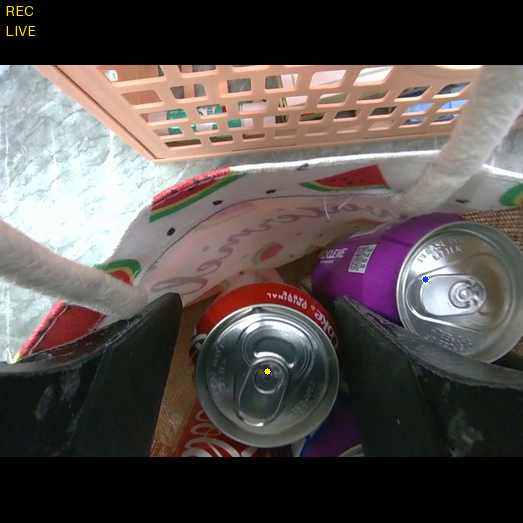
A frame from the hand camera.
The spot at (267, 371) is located 39 millimeters from the end effector's fingertips.
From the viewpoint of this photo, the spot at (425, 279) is 118 millimeters away.
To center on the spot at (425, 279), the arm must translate right.
